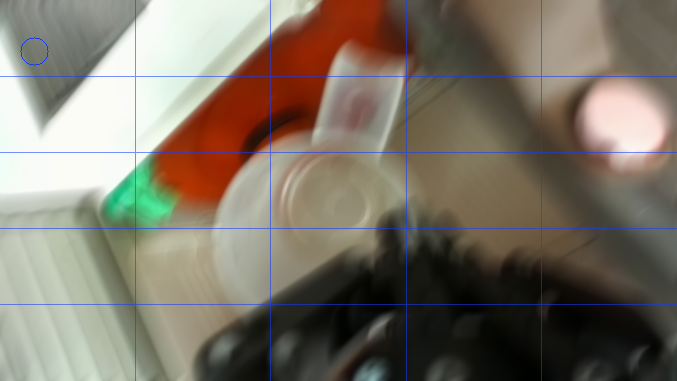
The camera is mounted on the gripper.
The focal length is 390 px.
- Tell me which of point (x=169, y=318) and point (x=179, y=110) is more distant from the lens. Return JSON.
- {"answer": "point (x=169, y=318)"}
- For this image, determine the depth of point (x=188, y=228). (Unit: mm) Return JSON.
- {"answer_mm": 353}
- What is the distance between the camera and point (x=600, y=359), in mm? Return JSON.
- {"answer_mm": 77}
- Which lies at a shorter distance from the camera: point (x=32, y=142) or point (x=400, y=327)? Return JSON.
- {"answer": "point (x=400, y=327)"}
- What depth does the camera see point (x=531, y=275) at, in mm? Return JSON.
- {"answer_mm": 116}
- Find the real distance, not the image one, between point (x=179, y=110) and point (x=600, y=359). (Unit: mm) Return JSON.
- {"answer_mm": 226}
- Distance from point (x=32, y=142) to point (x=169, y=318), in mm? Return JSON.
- {"answer_mm": 155}
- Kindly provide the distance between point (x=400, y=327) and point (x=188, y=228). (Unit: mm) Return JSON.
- {"answer_mm": 303}
